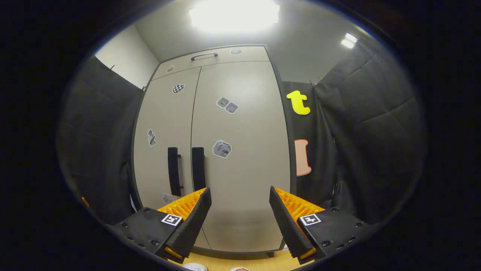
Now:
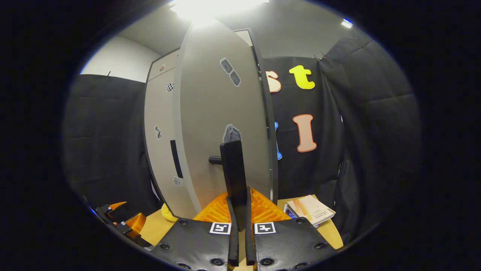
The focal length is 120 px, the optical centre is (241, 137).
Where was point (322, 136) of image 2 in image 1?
[316, 161]
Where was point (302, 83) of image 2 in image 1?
[298, 109]
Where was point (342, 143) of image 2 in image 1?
[335, 165]
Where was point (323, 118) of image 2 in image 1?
[317, 143]
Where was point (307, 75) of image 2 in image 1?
[303, 100]
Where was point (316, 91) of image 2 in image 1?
[311, 117]
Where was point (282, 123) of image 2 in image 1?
hidden
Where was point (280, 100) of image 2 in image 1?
hidden
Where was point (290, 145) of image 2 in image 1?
hidden
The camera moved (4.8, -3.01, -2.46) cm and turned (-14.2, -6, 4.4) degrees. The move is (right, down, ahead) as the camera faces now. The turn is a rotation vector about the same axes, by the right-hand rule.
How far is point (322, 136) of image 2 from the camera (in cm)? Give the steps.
Match in image 1: (316, 161)
Lens distortion: too large to triangulate
Estimated depth: about 75.7 cm
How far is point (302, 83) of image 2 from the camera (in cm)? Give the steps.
Match in image 1: (298, 109)
Lens distortion: too large to triangulate
Estimated depth: about 77.4 cm
